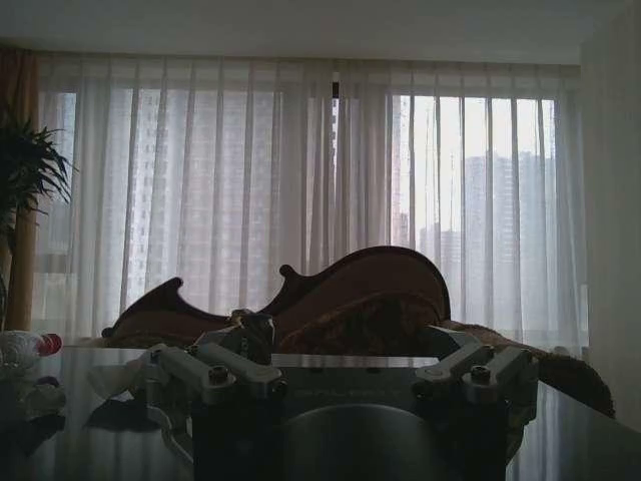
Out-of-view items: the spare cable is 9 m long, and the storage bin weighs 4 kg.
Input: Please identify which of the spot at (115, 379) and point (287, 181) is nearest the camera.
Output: the spot at (115, 379)
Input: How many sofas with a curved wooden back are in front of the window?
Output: One sofa
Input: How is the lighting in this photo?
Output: The room is dim and backlit by daylight coming through the sheer curtains.
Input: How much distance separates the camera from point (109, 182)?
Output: approx. 8.1 feet
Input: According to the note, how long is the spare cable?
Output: The spare cable is 9 m long.
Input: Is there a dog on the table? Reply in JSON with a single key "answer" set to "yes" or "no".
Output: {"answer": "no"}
